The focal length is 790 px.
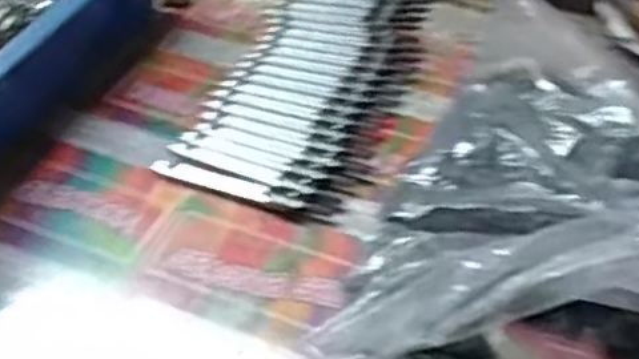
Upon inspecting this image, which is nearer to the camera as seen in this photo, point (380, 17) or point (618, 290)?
point (618, 290)

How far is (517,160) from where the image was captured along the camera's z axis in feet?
1.476

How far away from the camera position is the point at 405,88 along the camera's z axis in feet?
1.772

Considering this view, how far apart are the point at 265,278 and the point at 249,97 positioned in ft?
0.498

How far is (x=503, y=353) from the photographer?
1.269 ft

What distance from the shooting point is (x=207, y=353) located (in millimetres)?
380

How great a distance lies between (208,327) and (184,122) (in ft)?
0.537

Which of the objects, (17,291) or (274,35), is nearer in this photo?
(17,291)

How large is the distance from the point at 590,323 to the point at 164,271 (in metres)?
0.217

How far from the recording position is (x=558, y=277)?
36.8cm

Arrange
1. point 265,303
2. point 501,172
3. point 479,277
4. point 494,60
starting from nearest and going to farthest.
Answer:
point 479,277
point 265,303
point 501,172
point 494,60

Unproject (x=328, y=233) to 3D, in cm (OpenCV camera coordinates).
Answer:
(0.5, 3.0, 44.1)

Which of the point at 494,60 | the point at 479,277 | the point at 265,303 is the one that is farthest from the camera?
the point at 494,60

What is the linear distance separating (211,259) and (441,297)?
0.129m

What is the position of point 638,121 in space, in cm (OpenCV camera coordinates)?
(18.0, -3.3, 45.1)

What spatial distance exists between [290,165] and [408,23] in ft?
0.601

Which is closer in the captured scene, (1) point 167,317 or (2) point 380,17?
(1) point 167,317

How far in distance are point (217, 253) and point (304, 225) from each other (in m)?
0.052

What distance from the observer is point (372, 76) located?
539mm

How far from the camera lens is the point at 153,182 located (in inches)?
18.26

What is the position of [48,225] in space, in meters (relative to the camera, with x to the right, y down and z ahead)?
(-0.153, 0.026, 0.439)

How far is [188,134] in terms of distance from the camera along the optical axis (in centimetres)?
48.7

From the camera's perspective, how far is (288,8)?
0.594 metres
